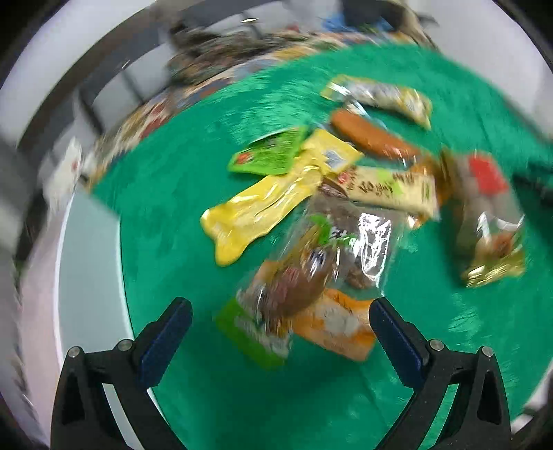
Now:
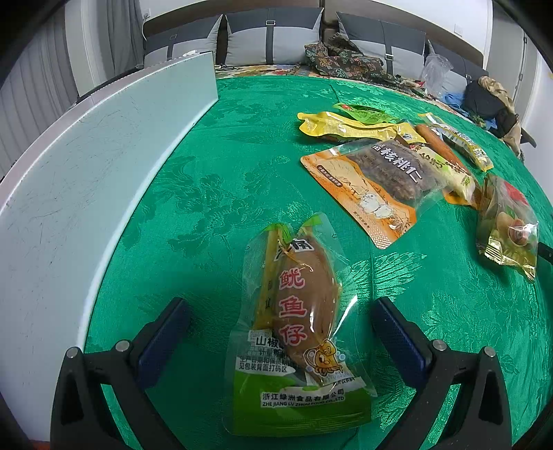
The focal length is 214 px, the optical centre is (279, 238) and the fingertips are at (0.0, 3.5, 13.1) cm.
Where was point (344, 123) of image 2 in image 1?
[256, 206]
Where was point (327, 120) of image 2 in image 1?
[239, 219]
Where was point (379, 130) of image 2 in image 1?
[298, 180]
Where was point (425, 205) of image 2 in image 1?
[396, 261]
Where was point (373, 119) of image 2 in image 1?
[282, 161]
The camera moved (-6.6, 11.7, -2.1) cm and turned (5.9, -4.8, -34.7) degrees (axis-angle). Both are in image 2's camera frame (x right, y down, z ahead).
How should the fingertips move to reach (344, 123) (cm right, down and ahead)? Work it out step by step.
Same point in image 1: (256, 206)
Lens distortion: too large to triangulate
Depth by eye: about 20.5 cm
Right of the camera: about 7.1 cm
Down from the camera: about -12.7 cm
From the fingertips = (right, down, depth) - fingertips = (7.1, -12.7, 20.5) - (0.0, 3.5, 13.1) = (7.1, -16.2, 7.4) cm
If I closed now, would that point be between the fingertips? no
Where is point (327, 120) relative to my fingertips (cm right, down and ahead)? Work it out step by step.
Same point in image 1: (239, 219)
Lens distortion: too large to triangulate
Depth by eye: about 20.4 cm
Right of the camera: about 5.2 cm
Down from the camera: about -12.8 cm
From the fingertips = (right, down, depth) - fingertips = (5.2, -12.8, 20.4) - (0.0, 3.5, 13.1) = (5.2, -16.3, 7.3) cm
If I closed now, would that point be between the fingertips? no
